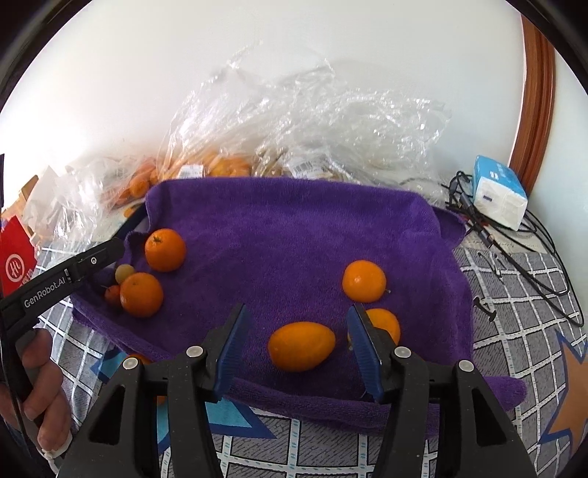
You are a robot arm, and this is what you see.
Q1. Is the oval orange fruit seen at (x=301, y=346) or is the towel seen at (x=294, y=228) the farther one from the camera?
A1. towel

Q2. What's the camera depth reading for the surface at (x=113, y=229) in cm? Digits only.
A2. 26.5

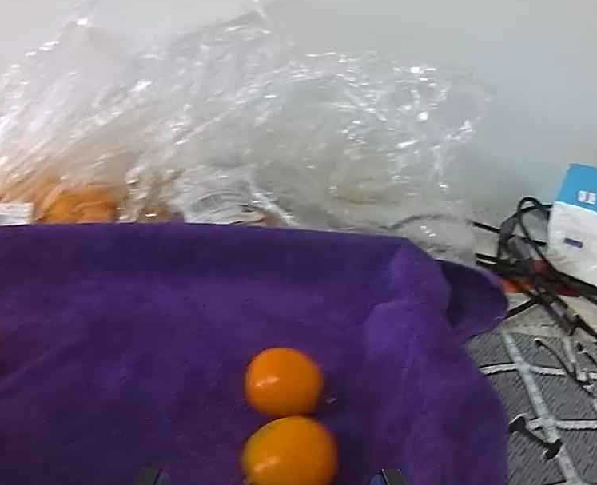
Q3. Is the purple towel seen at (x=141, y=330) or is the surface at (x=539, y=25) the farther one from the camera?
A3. surface at (x=539, y=25)

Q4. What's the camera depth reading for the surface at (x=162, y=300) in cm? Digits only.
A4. 28.9

